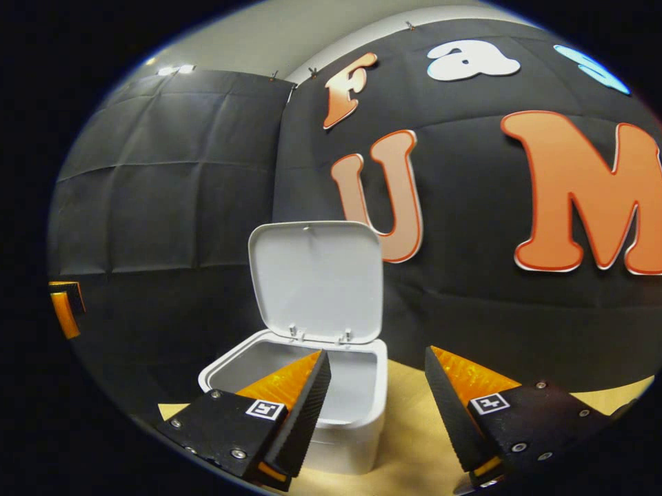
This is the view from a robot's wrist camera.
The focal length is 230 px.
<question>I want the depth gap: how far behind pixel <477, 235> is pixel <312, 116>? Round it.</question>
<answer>About 34 centimeters.</answer>
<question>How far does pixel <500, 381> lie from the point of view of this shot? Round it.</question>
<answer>Depth: 7 centimeters.</answer>
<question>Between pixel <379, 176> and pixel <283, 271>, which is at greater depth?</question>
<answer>pixel <379, 176></answer>
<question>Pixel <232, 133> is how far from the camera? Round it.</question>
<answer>Pixel <232, 133> sits about 67 centimeters away.</answer>
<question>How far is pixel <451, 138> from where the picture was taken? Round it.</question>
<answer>Roughly 33 centimeters.</answer>
